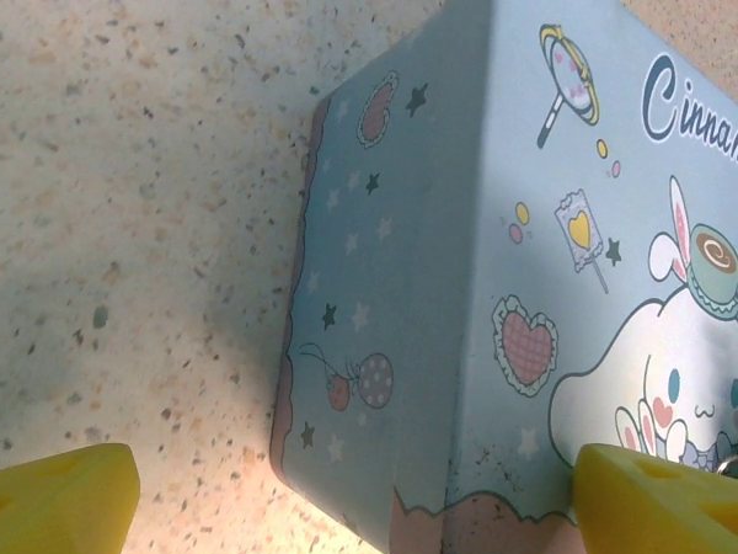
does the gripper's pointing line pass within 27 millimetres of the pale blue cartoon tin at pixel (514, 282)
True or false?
False.
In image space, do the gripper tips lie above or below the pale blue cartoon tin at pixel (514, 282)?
Below.
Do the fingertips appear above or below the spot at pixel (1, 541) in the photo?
Above.
